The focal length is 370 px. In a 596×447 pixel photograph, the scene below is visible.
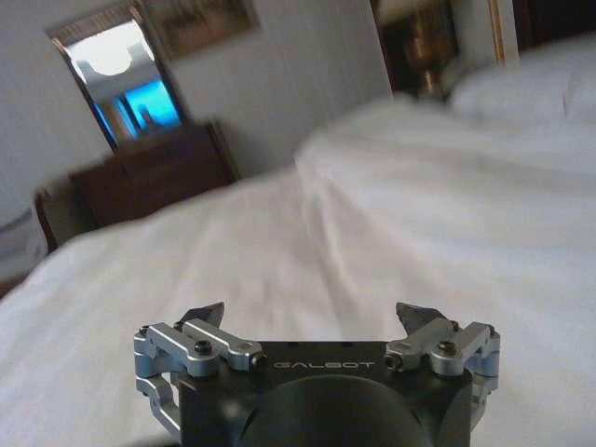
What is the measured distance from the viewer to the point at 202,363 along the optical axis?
0.130m

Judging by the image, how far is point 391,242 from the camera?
56.0cm

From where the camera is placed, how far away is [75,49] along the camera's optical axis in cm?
275.3

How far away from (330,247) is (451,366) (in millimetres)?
495

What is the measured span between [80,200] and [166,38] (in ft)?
4.762

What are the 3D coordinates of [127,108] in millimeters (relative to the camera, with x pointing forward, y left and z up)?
(2938, 1352, 958)

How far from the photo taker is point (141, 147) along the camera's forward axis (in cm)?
263.3

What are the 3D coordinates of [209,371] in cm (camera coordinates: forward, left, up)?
(13.1, 3.0, -5.2)

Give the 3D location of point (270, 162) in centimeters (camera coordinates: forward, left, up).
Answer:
(323.5, 20.6, 56.7)

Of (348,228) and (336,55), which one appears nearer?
(348,228)

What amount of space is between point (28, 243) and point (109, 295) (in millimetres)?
2731

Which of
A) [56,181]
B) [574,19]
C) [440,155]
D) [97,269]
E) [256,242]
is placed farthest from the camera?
[56,181]

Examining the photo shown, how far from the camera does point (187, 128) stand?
103.26 inches

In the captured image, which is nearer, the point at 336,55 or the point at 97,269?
the point at 97,269

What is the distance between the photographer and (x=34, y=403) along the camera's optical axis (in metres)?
0.487

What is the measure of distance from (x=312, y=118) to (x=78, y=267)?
2.494 meters

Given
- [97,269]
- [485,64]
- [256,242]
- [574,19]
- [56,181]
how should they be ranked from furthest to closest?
[56,181] > [485,64] > [574,19] > [97,269] > [256,242]

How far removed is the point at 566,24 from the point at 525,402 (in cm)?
154.6

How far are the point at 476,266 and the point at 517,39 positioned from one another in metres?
1.565

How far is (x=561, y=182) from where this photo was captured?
1.229 feet

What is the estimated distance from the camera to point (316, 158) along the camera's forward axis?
1115 millimetres

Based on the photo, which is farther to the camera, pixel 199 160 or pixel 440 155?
pixel 199 160

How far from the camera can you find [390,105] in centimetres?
125.8
